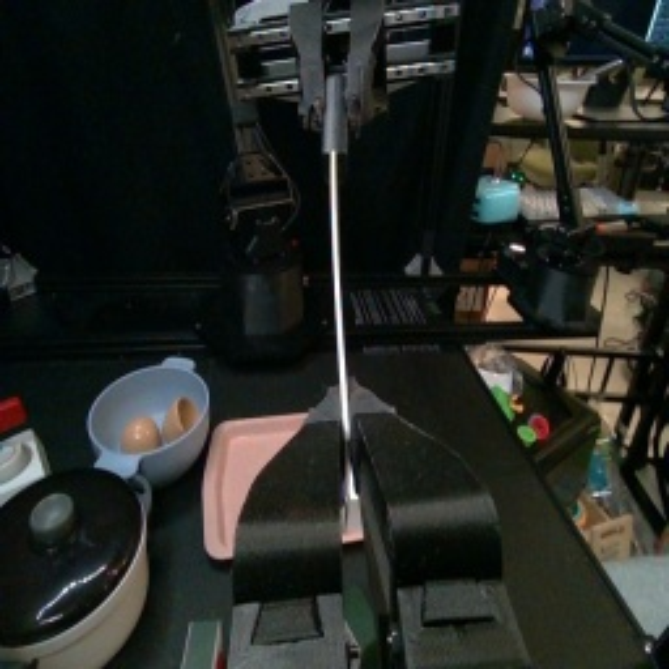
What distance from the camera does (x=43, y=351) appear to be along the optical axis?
703mm

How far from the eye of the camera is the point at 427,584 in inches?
2.79

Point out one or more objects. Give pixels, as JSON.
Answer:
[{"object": "pink board", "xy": [239, 458]}]

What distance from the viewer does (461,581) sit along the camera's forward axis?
7.1 centimetres

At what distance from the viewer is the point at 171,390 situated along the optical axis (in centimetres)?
57.9

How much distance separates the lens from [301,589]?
70 mm
